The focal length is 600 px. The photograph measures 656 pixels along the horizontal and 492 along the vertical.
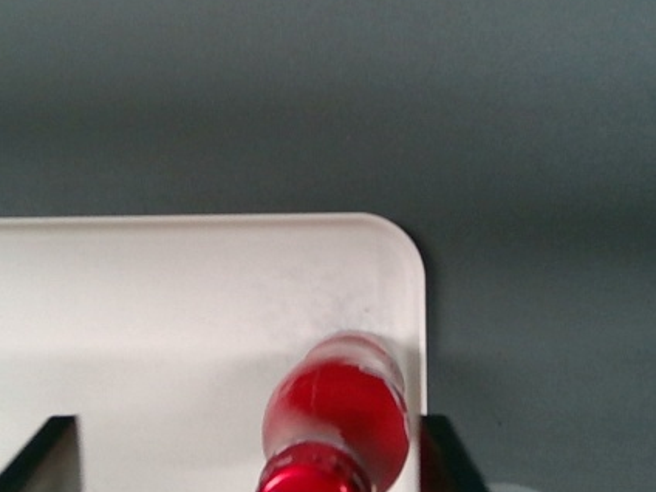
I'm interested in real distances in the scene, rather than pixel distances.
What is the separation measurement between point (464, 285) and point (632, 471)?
122 millimetres

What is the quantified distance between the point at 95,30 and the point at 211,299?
0.578 feet

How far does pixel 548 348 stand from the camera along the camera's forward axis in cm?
31.8

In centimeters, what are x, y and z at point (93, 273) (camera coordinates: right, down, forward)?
(-13.6, 1.6, 33.5)

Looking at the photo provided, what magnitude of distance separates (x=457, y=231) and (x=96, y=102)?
219mm

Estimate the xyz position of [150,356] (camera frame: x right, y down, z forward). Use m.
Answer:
(-0.100, 0.062, 0.330)

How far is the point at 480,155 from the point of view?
0.32 m

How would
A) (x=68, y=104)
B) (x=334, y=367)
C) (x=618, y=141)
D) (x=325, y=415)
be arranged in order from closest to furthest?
(x=325, y=415) → (x=334, y=367) → (x=618, y=141) → (x=68, y=104)

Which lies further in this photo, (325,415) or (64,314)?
(64,314)

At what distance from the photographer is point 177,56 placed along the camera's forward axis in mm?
338

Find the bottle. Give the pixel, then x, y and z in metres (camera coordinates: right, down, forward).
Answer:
(338, 424), at (0.003, 0.056, 0.191)

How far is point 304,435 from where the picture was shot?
17.8cm

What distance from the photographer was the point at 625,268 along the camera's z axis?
1.040ft

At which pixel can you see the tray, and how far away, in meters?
[8, 317], 0.337 meters

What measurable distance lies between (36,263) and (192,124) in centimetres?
12.3

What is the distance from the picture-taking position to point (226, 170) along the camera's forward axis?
1.093 ft

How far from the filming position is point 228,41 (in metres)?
0.34

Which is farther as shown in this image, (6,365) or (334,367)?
(6,365)

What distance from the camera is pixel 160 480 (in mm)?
326
